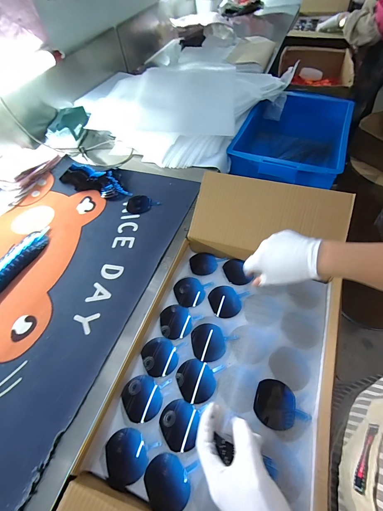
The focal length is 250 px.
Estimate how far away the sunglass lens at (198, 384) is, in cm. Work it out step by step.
Edges: (195, 359), (195, 404)
True size ~ 7.3 cm
Apparent size = 404 - 359 = 45 px
Depth = focal length * true size / apparent size = 250 * 7.3 / 45 = 40.6 cm
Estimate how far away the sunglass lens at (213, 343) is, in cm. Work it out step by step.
Edges: (219, 327), (196, 358)
True size ~ 6.6 cm
Apparent size = sqrt((219 - 196)**2 + (358 - 327)**2) = 39 px
Depth = focal length * true size / apparent size = 250 * 6.6 / 39 = 42.3 cm
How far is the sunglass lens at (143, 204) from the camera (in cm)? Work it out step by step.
Edges: (129, 213), (159, 202)
True size ~ 7.7 cm
Apparent size = sqrt((159 - 129)**2 + (213 - 202)**2) = 32 px
Depth = focal length * true size / apparent size = 250 * 7.7 / 32 = 60.2 cm
